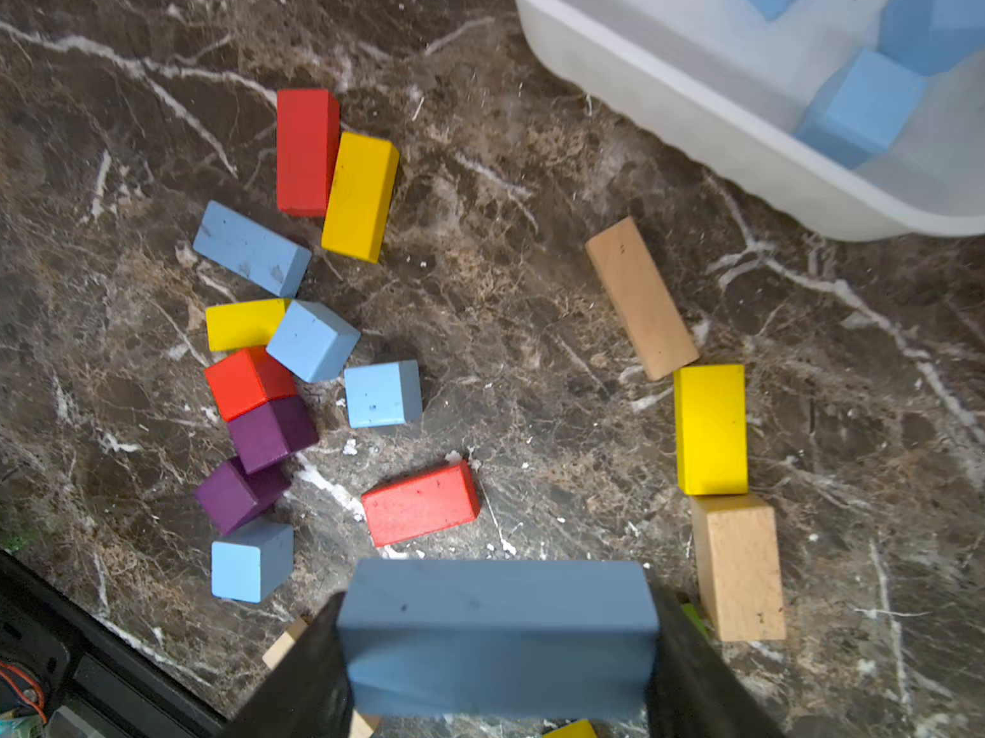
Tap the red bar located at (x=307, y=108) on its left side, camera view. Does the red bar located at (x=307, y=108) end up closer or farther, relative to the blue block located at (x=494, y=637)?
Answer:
closer
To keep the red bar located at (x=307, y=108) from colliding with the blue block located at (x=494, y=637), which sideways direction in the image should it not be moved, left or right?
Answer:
right
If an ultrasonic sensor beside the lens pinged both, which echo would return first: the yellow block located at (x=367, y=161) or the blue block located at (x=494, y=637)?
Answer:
the blue block
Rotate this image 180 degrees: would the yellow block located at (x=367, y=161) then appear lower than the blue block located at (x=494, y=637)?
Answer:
yes
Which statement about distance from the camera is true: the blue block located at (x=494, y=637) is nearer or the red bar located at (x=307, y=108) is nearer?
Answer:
the blue block is nearer
